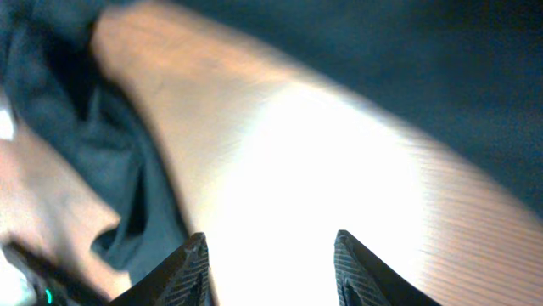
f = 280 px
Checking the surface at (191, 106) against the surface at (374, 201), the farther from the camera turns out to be the surface at (191, 106).
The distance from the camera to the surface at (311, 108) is 175 mm.
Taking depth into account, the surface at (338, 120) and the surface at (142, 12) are 168 mm apart.
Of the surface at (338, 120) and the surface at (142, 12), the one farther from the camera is the surface at (142, 12).
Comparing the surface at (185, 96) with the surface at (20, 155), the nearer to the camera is the surface at (185, 96).
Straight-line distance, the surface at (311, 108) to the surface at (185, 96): 104 mm.
